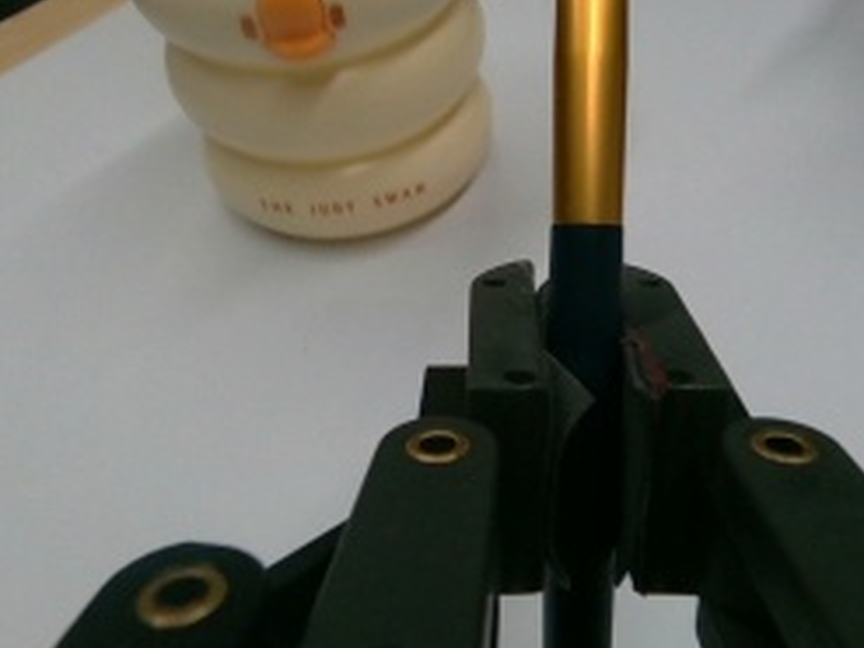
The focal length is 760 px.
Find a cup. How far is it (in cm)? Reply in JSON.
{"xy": [313, 43], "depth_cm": 19.4}
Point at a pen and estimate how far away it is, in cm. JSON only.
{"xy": [589, 64], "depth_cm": 8.5}
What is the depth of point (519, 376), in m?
0.079
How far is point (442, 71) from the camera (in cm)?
22.9
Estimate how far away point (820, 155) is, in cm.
27.3
